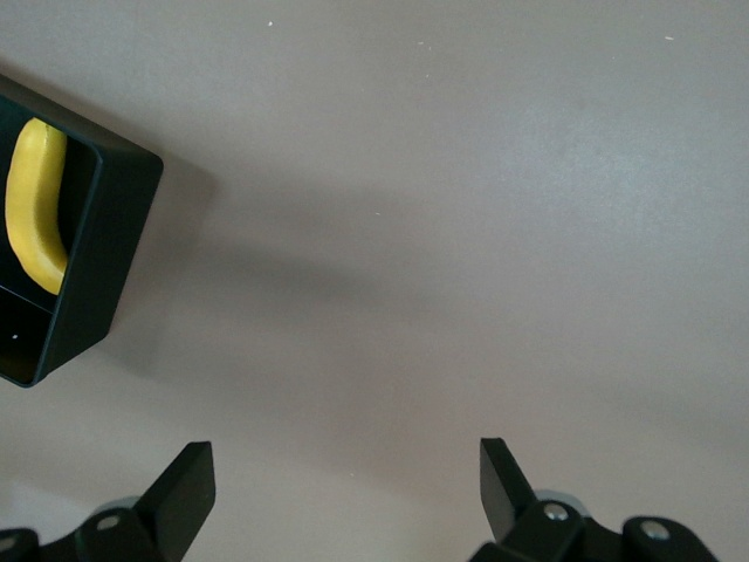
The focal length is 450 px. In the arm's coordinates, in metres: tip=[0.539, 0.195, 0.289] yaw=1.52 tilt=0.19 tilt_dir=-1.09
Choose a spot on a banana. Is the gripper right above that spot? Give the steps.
Banana: at (38, 163)
Spot straight below the gripper: (412, 281)
Offset right in the image ≈ -0.344 m
Offset up in the image ≈ 0.118 m
Image right, in the arm's axes = (cos(yaw), sin(yaw)) = (cos(1.52), sin(1.52)) = (0.051, 0.999)
Image up, in the arm's axes = (-sin(yaw), cos(yaw)) = (-0.999, 0.051)
Move = offset right · image right + offset up · image up = -0.344 · (0.051, 0.999) + 0.118 · (-0.999, 0.051) = (-0.135, -0.338) m
New position = tip + move = (0.539, 0.195) + (-0.135, -0.338) = (0.404, -0.143) m
Distance to move = √((-0.135)² + (-0.338)²) = 0.364 m
Lined up (within 0.02 m)? 0.364 ≥ 0.02, so no
